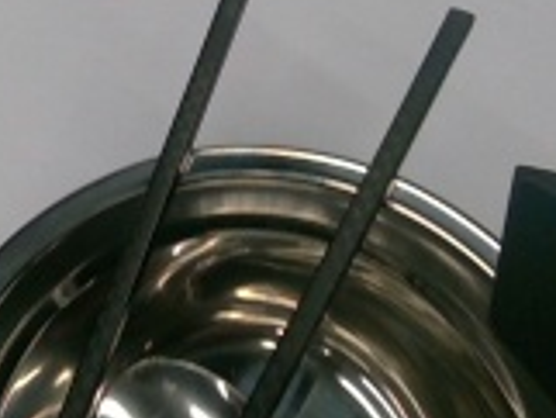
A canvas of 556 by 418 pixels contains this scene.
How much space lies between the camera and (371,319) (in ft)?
0.611

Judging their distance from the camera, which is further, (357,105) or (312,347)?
(357,105)

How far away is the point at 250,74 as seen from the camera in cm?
24.3

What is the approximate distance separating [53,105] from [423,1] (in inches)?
5.00

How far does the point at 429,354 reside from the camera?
0.181 m

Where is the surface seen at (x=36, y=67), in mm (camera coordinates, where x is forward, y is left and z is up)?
(242, 81, 48)

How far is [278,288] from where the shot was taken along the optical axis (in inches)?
7.35

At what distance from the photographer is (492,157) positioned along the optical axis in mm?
234

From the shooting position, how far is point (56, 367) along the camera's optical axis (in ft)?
0.564

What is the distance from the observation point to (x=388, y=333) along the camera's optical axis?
0.186 m

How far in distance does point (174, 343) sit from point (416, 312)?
0.056 metres

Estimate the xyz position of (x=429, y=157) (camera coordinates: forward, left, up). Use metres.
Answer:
(0.233, -0.043, 0.016)

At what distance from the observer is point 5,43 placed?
245 mm

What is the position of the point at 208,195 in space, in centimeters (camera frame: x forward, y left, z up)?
(17.3, 1.6, 0.3)

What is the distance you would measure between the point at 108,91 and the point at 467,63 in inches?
4.47

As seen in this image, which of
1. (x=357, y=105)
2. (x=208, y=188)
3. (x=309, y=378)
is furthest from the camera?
(x=357, y=105)

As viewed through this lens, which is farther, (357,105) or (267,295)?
(357,105)

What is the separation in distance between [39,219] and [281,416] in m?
0.075

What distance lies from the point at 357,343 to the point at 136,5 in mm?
138

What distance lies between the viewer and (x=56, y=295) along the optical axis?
16.7 centimetres

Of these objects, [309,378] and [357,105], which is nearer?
[309,378]

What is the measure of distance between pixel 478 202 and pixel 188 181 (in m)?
0.094

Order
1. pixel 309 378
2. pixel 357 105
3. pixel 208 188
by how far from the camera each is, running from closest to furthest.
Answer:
pixel 208 188 → pixel 309 378 → pixel 357 105
